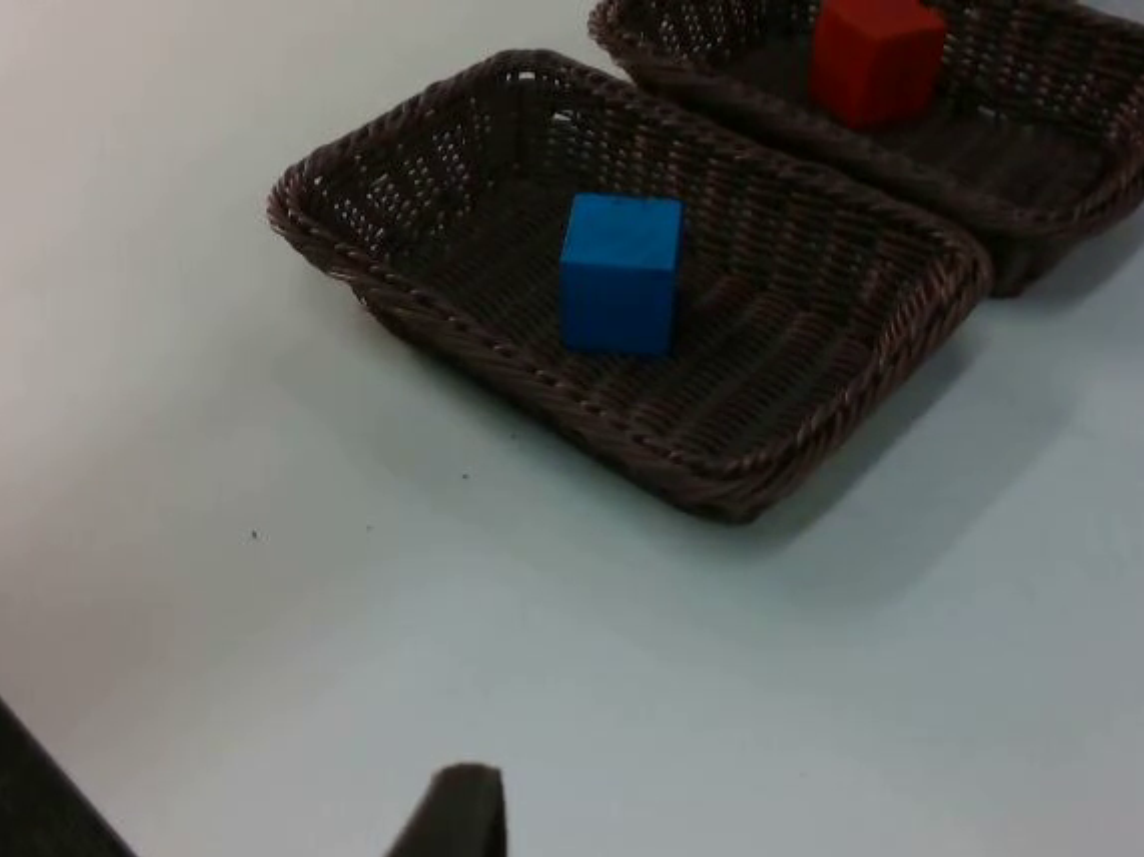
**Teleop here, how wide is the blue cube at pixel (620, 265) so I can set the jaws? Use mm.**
49 millimeters

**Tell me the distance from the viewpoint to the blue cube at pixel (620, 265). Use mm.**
523 millimeters

